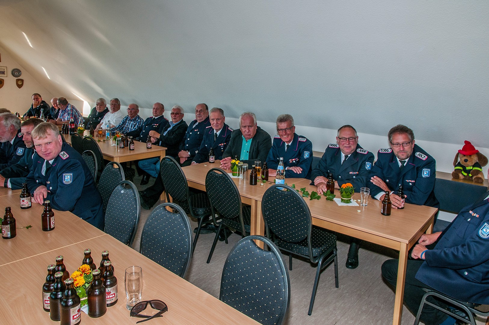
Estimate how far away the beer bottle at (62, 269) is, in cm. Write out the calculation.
Edges: (56, 256), (65, 280)
True span ≈ 10.4 cm
Span in the image = √((65 − 56)² + (280 − 256)²) = 26 px
Focal length ≈ 350 px
Depth = focal length × true span / span in the image = 350 × 10.4 / 26 = 140.0 cm
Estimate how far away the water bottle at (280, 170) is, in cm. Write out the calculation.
Edges: (281, 157), (279, 184)
True span ≈ 25.4 cm
Span in the image = √((281 − 279)² + (184 − 157)²) = 27 px
Depth = focal length × true span / span in the image = 350 × 25.4 / 27 = 329.3 cm
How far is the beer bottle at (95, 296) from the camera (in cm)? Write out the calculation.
Edges: (96, 269), (97, 317)
True span ≈ 18.4 cm
Span in the image = √((97 − 96)² + (317 − 269)²) = 48 px
Depth = focal length × true span / span in the image = 350 × 18.4 / 48 = 134.2 cm
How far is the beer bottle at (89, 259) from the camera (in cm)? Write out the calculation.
Edges: (85, 249), (92, 270)
True span ≈ 10.3 cm
Span in the image = √((92 − 85)² + (270 − 249)²) = 22 px
Depth = focal length × true span / span in the image = 350 × 10.3 / 22 = 163.9 cm
